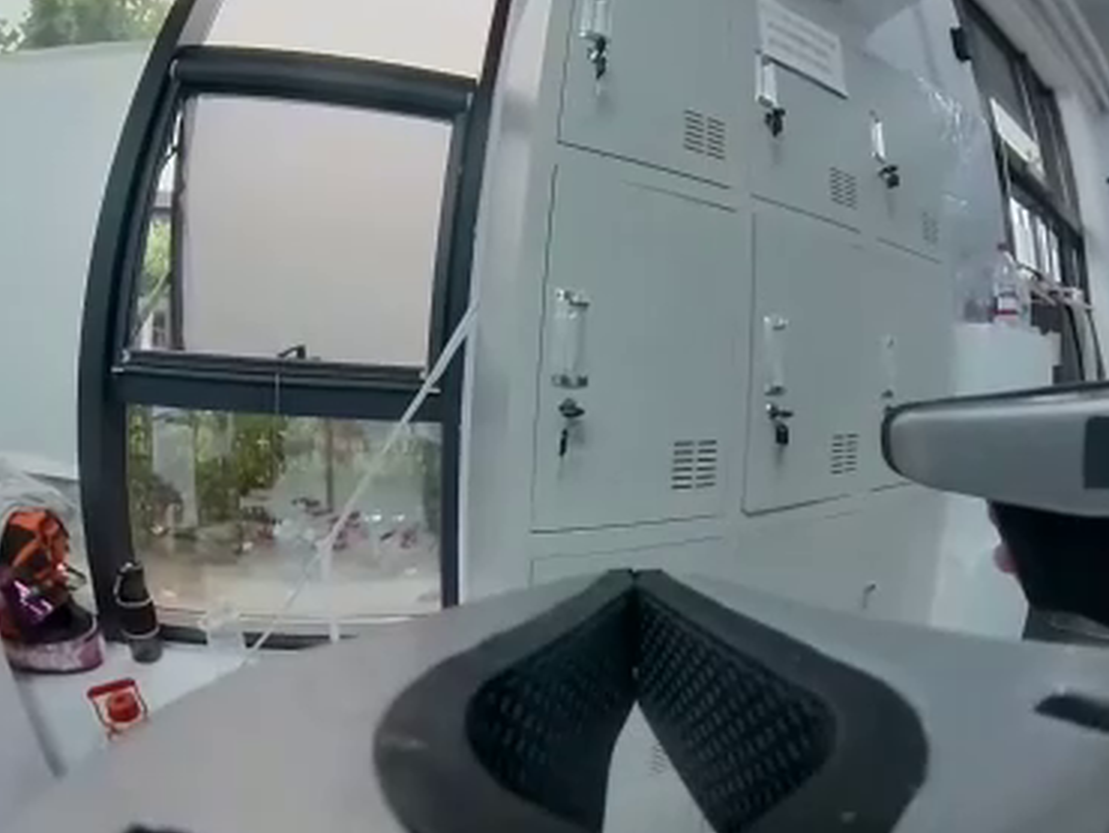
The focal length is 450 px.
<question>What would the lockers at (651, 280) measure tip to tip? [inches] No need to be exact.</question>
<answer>17 inches.</answer>
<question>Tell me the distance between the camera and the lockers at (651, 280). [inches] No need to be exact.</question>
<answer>22 inches.</answer>
